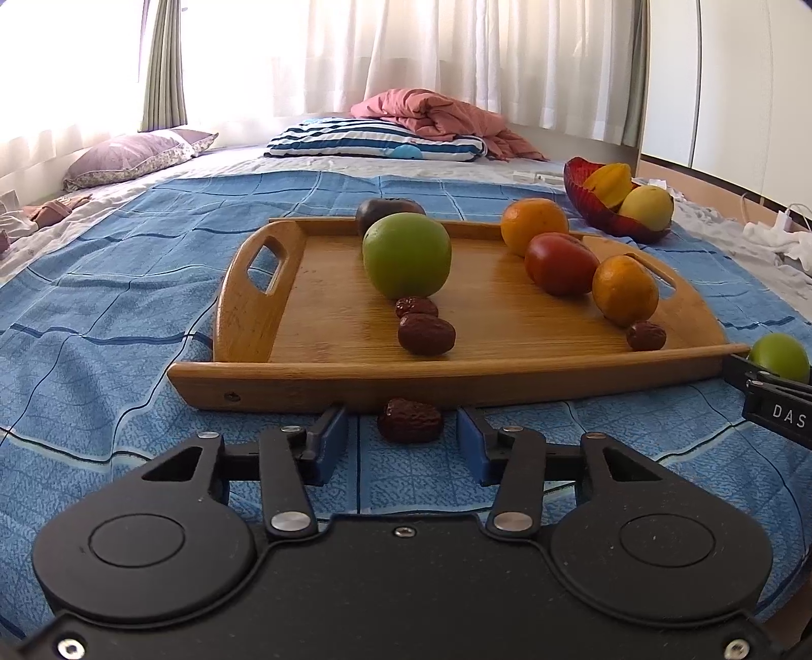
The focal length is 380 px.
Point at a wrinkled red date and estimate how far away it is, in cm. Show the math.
Position in the image: (410, 420)
Opposite edges: (378, 417), (443, 428)
Apparent size = sqrt((443 - 378)^2 + (428 - 417)^2) = 66 px
Physical size: about 2.8 cm
Distance from the camera = focal length * physical size / apparent size = 380 * 2.8 / 66 = 16.1 cm
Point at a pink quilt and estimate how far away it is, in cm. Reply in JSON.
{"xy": [432, 114], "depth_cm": 106.1}
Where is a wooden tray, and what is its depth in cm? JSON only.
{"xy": [356, 391], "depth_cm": 16.2}
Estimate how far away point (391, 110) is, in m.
1.115
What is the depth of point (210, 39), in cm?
118.3
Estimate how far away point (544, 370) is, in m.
0.171
